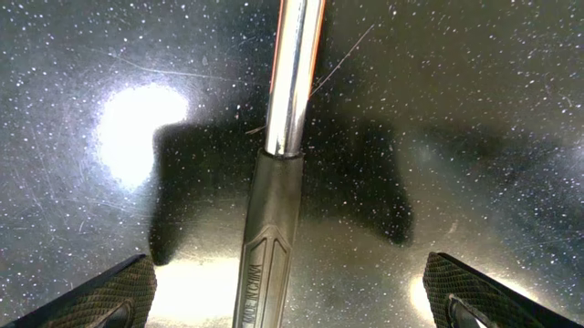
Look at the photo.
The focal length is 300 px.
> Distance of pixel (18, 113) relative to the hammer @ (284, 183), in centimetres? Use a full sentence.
A straight line from the hammer @ (284, 183) to pixel (18, 113) would be 7.8 cm long.
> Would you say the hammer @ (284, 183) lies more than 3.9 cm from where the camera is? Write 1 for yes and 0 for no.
1
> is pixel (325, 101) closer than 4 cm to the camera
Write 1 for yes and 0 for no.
0
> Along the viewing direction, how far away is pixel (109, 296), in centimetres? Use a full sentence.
The z-distance from the camera to pixel (109, 296) is 7.3 cm.
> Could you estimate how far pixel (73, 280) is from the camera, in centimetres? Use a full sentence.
From the lens, pixel (73, 280) is about 10.4 cm away.
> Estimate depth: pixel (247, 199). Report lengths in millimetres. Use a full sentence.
In this image, the depth of pixel (247, 199) is roughly 97 mm.
